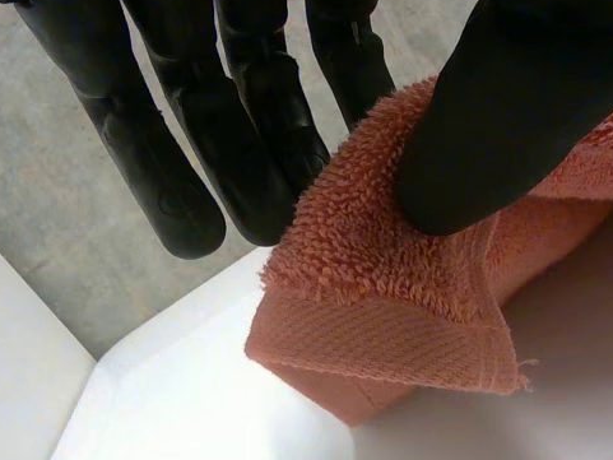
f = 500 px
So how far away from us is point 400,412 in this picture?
Somewhere near 22.8cm.

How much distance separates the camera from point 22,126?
That's 60.5cm.

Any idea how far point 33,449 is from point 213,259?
That's roughly 30.2cm.

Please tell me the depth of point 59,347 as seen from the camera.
Close to 59.7cm.

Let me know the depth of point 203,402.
Looks like 36.1cm.

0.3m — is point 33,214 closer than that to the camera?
nope

